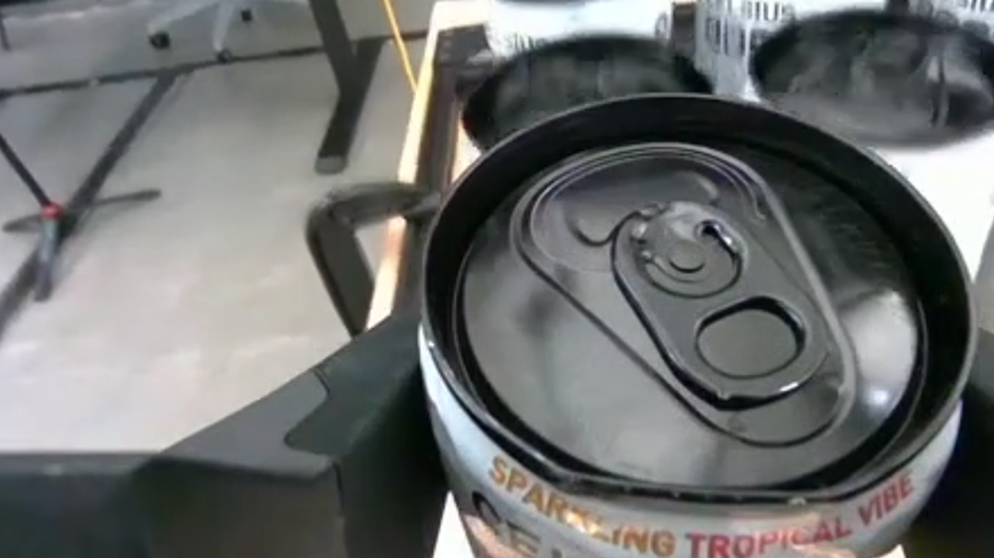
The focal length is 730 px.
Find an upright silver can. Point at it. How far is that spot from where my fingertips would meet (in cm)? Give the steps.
Where the fingertips would meet: pixel (641, 309), depth ≈ 11.0 cm
Upright silver can: pixel (692, 299), depth ≈ 7.7 cm
Forward = object depth − fingertip depth = 7.7 − 11.0 = -3.3 cm
Right of the fingertips ≈ 0.2 cm
Down from the fingertips ≈ -0.7 cm
Straight-line distance = √(forward² + right² + down²) = √((-3.3)² + 0.2² + (-0.7)²) = 3.4 cm
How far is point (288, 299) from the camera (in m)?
1.596
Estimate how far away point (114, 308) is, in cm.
163.6
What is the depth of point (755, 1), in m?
0.201
